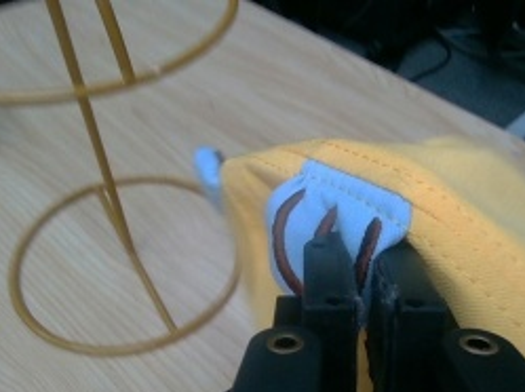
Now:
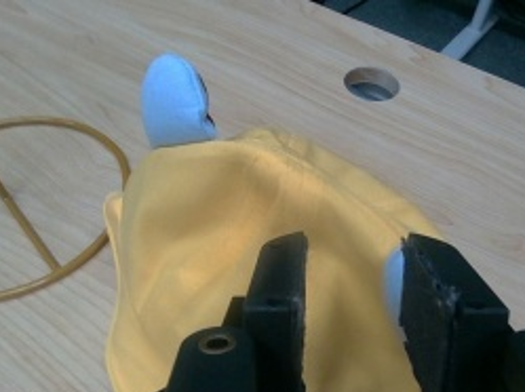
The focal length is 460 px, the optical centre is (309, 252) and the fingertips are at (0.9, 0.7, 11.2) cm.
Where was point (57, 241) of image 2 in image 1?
[175, 301]
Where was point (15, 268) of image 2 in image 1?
[136, 324]
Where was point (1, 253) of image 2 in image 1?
[124, 307]
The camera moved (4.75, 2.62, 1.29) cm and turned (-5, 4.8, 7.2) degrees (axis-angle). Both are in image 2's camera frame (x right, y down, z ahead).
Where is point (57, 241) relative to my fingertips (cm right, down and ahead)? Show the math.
Same point in image 1: (175, 301)
Lens distortion: small
Without the rotation = (175, 301) rotated by (5, -4.8, -7.2) degrees = (138, 281)
Shift in x = 138 - 57 = 81 px
Pixels from centre = 138 - 309 = -171 px
Depth = (focal length * move right - pixels from centre * move ahead) / shift = (460 * 4.75 - (-171) * 1.29) / 81 = (2185 - (-220.59)) / 81 = 2405.59 / 81 = 29.7 cm
Right of the camera = (x - centre x) * depth / focal length = (57 - 309) * 29.7 / 460 = -16.3 cm
Down from the camera = (y - centre y) * depth / focal length = (241 - 252) * 29.7 / 460 = -0.7 cm
From the fingertips = (right, down, depth) - fingertips = (-16.3, -0.7, 29.7) - (0.9, 0.7, 11.2) = (-17.2, -1.4, 18.5) cm
Is that point where the fingertips would close? no
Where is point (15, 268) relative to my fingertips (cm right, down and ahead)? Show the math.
Same point in image 1: (136, 324)
Lens distortion: small
Without the rotation = (136, 324) rotated by (5, -4.8, -7.2) degrees = (101, 309)
Shift in x = 101 - 15 = 86 px
Pixels from centre = 101 - 309 = -208 px
Depth = (focal length * move right - pixels from centre * move ahead) / shift = (460 * 4.75 - (-208) * 1.29) / 86 = (2185 - (-268.32)) / 86 = 2453.32 / 86 = 28.5 cm
Right of the camera = (x - centre x) * depth / focal length = (15 - 309) * 28.5 / 460 = -18.2 cm
Down from the camera = (y - centre y) * depth / focal length = (268 - 252) * 28.5 / 460 = 1.0 cm
From the fingertips = (right, down, depth) - fingertips = (-18.2, 1.0, 28.5) - (0.9, 0.7, 11.2) = (-19.1, 0.3, 17.3) cm
Is that point where the fingertips would close? no
